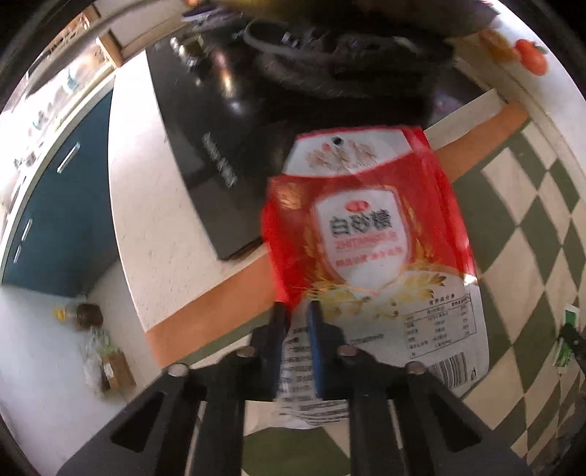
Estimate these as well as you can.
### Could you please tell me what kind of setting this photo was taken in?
A kitchen, at a counter with a cooktop

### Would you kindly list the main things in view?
Red-and-white bag, black cooktop, counter, checkered tiles, blue-grey drawers, black gripper

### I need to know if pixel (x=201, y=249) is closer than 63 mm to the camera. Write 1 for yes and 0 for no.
0

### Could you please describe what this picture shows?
A black gripper is near a red-and-white packaged bag on a kitchen counter, beside a black cooktop and green-and-cream checkered tiles.

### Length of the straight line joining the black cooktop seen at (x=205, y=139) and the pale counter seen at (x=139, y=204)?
My estimate is 90 mm.

